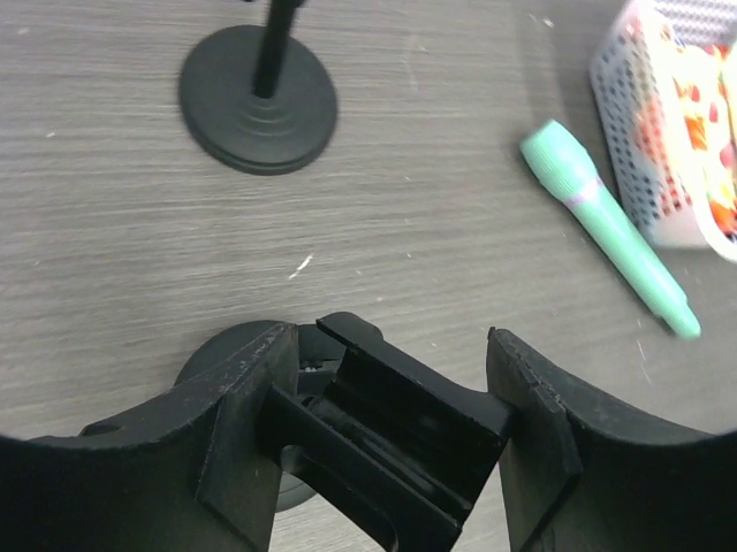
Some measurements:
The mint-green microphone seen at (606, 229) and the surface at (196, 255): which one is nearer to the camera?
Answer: surface at (196, 255)
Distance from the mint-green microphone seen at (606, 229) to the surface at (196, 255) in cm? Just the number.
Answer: 32.4
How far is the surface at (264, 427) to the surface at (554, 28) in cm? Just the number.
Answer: 50.6
